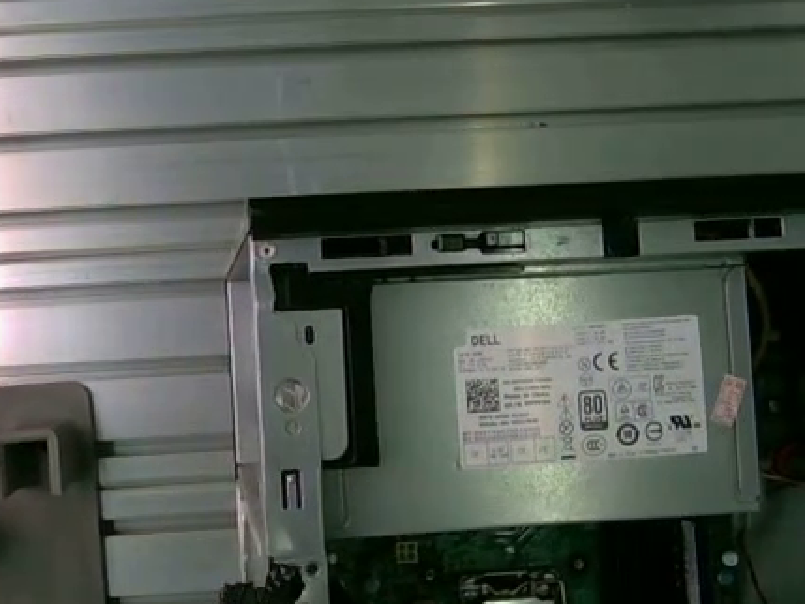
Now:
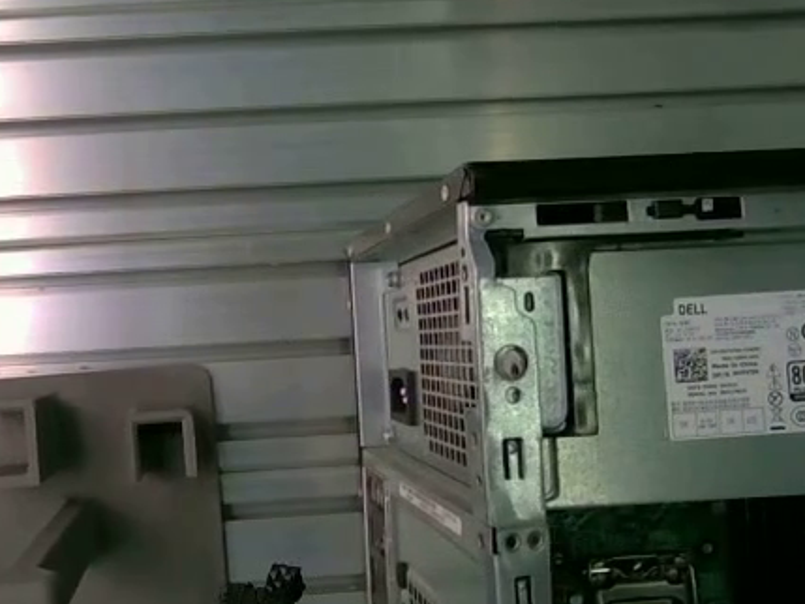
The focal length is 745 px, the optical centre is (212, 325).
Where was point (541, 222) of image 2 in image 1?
[325, 256]
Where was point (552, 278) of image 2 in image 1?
[333, 311]
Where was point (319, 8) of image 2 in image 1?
[203, 30]
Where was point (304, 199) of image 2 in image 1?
[186, 219]
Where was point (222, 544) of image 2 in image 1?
[101, 560]
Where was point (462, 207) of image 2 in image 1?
[251, 240]
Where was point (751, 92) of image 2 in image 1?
[633, 113]
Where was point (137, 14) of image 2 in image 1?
[23, 36]
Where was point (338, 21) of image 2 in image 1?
[222, 43]
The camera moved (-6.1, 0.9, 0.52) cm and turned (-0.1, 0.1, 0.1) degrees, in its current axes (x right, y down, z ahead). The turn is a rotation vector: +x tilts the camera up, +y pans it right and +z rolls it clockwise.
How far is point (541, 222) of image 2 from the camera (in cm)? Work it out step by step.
Match in image 1: (325, 256)
Lens distortion: small
With the camera's turn undone = (325, 256) rotated by (0.1, -0.1, -0.1) degrees = (324, 255)
Shift in x = 324 - 541 = -217 px
Pixels from centre = 324 - 212 = 112 px
Depth = (focal length * move right - pixels from centre * move ahead) / shift = (745 * (-6.1) - 112 * 0.52) / (-217) = (-4544.5 - 58.24) / (-217) = -4602.74 / (-217) = 21.2 cm
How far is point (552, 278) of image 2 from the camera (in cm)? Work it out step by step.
Match in image 1: (333, 311)
Lens distortion: small
With the camera's turn undone = (333, 311) rotated by (0.1, -0.1, -0.1) degrees = (332, 309)
Shift in x = 332 - 552 = -220 px
Pixels from centre = 332 - 212 = 120 px
Depth = (focal length * move right - pixels from centre * move ahead) / shift = (745 * (-6.1) - 120 * 0.52) / (-220) = (-4544.5 - 62.4) / (-220) = -4606.9 / (-220) = 20.9 cm
